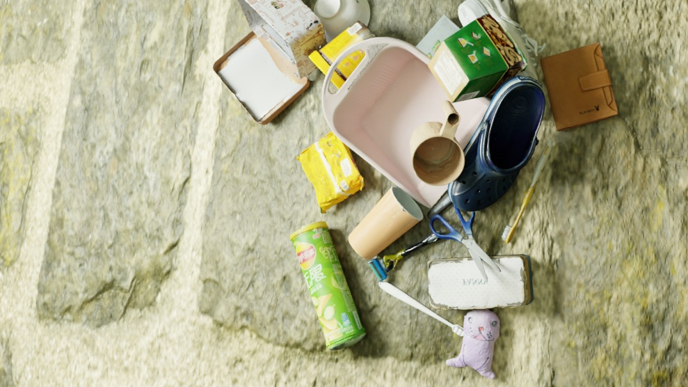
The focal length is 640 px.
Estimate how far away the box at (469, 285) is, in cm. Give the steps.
Endpoints: (427, 286), (532, 280)
Real span ~ 17.4 cm
Span in pixels = sqrt((532 - 427)**2 + (286 - 280)**2) = 105 px
Depth = focal length * real span / span in pixels = 640 * 17.4 / 105 = 106.1 cm
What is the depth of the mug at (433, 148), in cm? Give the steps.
Endpoints: (444, 100), (453, 180)
Real span ~ 13.2 cm
Span in pixels = sqrt((453 - 444)**2 + (180 - 100)**2) = 81 px
Depth = focal length * real span / span in pixels = 640 * 13.2 / 81 = 104.3 cm
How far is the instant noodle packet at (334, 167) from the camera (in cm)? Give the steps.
Endpoints: (317, 141), (344, 200)
Real span ~ 12.0 cm
Span in pixels = sqrt((344 - 317)**2 + (200 - 141)**2) = 65 px
Depth = focal length * real span / span in pixels = 640 * 12.0 / 65 = 118.2 cm
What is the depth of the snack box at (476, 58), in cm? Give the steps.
Endpoints: (440, 84), (510, 38)
Real span ~ 13.6 cm
Span in pixels = sqrt((510 - 440)**2 + (84 - 38)**2) = 84 px
Depth = focal length * real span / span in pixels = 640 * 13.6 / 84 = 103.6 cm
